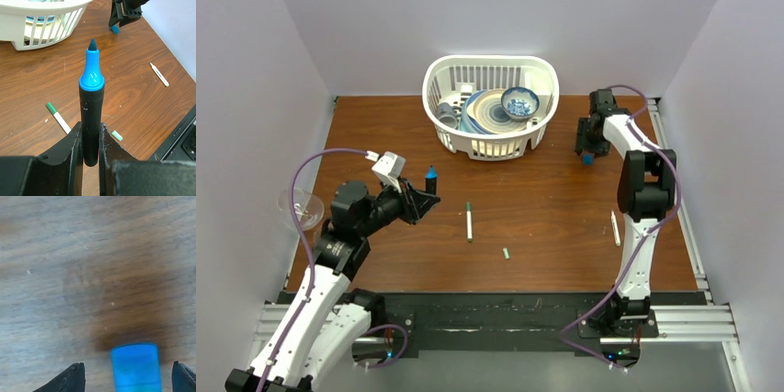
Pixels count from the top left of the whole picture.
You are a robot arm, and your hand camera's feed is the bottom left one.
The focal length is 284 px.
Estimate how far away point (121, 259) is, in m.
0.144
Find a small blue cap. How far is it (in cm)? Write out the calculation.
Location: (136, 373)
Edge pixels: (113, 376), (160, 370)
Size in the image = √((160 − 113)² + (376 − 370)²) = 47 px
Physical size ≈ 2.6 cm
Distance from the camera = focal length × physical size ÷ size in the image = 284 × 2.6 ÷ 47 = 15.7 cm
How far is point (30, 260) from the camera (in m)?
0.143
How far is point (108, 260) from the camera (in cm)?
14.4
